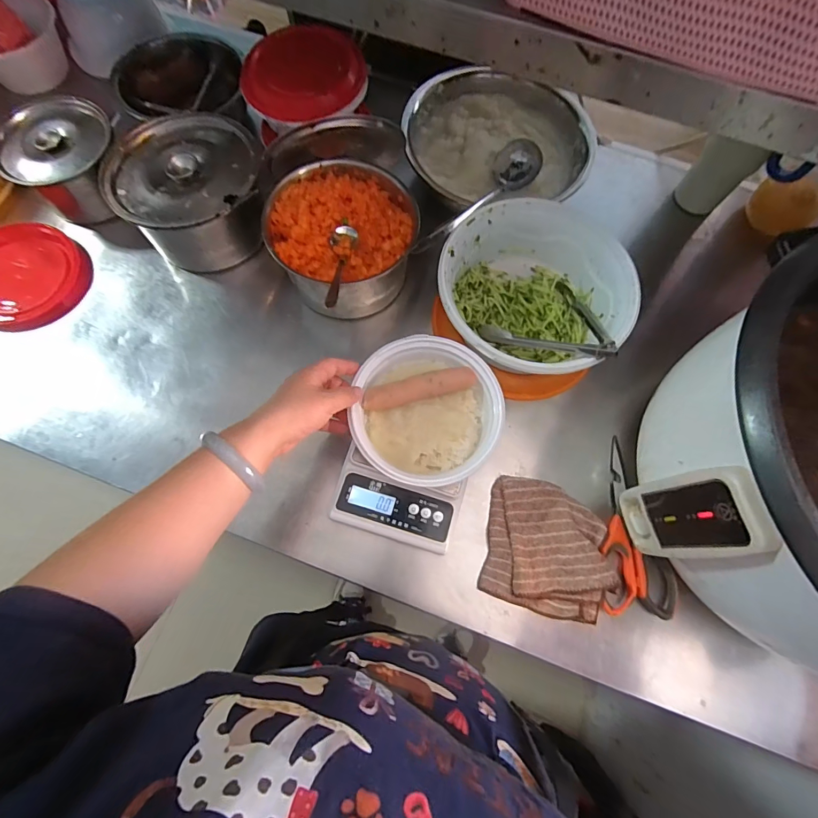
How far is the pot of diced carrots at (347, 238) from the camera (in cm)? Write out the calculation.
Opposite edges: (340, 159), (340, 319)
Actual span across the line of sight: about 22.0 cm
Span in pixels = 319 - 159 = 160 px
Focal length: about 420 px
Distance = focal length * actual span / span in pixels = 420 * 22.0 / 160 = 57.8 cm
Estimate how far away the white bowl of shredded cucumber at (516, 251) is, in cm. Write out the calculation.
Opposite edges: (437, 286), (641, 286)
Actual span across the line of sight: about 26.7 cm
Span in pixels = 641 - 437 = 204 px
Distance = focal length * actual span / span in pixels = 420 * 26.7 / 204 = 55.0 cm
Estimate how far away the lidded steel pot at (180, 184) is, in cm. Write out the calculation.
Opposite edges: (101, 193), (259, 193)
Actual span across the line of sight: about 21.6 cm
Span in pixels = 259 - 101 = 158 px
Distance = focal length * actual span / span in pixels = 420 * 21.6 / 158 = 57.4 cm
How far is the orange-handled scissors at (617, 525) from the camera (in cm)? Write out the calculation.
Opposite edges: (615, 436), (622, 612)
Actual span across the line of sight: about 22.0 cm
Span in pixels = sqrt((622 - 615)^2 + (612 - 436)^2) = 176 px
Distance = focal length * actual span / span in pixels = 420 * 22.0 / 176 = 52.5 cm
